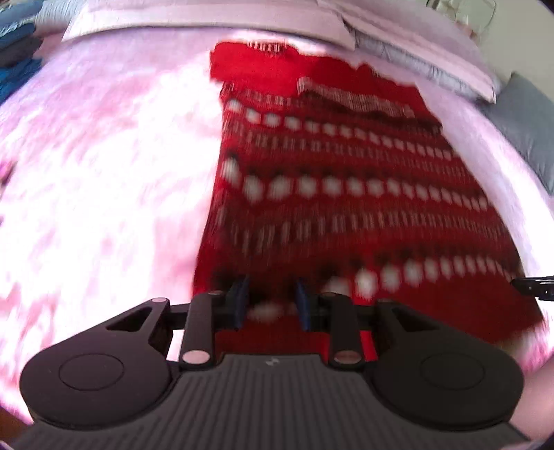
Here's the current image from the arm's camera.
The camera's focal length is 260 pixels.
Prompt: In the actual world, the pillows at (207, 17) is how far from the pink bedspread at (103, 172)? [cm]
Response: approximately 52.7 cm

Prompt: In the actual world, the point at (352, 324) is how far from the point at (324, 317)? [cm]
Response: approximately 1.7 cm

Prompt: In the actual world, the point at (443, 98) is how far from the point at (465, 387)? [cm]
Response: approximately 76.6 cm

Prompt: In the actual world, the point at (193, 335) is how far from the point at (179, 390)? [cm]
Response: approximately 2.4 cm

Prompt: please estimate depth for the point at (324, 317)
[cm]
Response: approximately 9.3 cm

